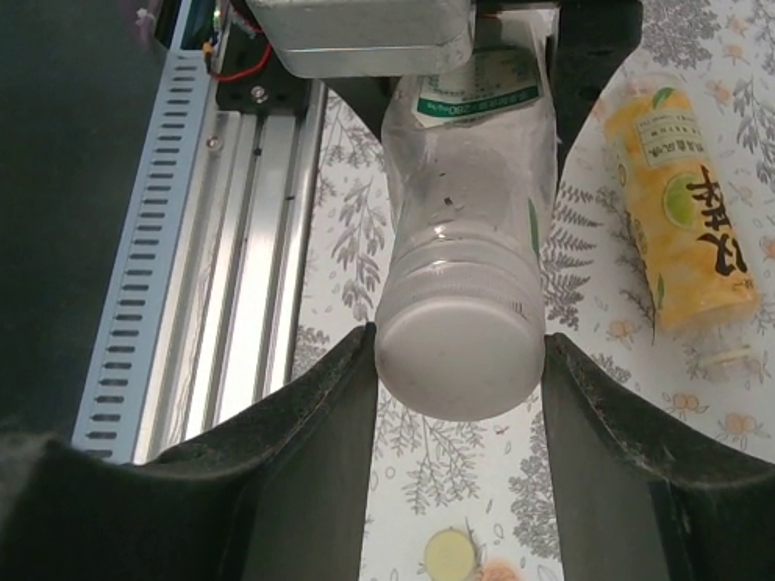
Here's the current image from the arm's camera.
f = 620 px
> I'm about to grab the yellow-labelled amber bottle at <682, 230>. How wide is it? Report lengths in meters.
0.059
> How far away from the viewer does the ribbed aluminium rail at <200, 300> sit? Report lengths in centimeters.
42.0
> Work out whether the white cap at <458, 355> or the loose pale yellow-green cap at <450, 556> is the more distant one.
loose pale yellow-green cap
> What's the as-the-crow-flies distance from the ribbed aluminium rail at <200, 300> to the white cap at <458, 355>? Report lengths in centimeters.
33.7
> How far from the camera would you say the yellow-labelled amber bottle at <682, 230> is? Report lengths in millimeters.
382
